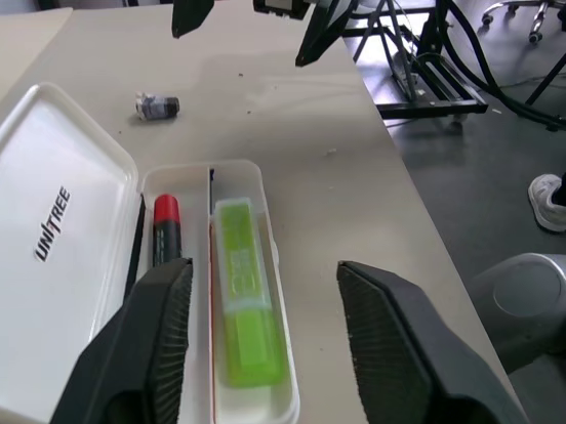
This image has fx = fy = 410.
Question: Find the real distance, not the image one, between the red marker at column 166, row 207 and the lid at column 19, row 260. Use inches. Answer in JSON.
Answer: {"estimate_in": 4.0}

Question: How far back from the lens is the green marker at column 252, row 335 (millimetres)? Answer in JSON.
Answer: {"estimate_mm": 191}

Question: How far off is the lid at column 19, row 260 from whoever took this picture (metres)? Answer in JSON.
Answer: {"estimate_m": 0.175}

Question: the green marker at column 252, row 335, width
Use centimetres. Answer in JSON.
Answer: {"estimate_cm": 2.4}

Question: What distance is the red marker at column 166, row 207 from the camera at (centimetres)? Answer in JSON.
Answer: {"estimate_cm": 25.8}

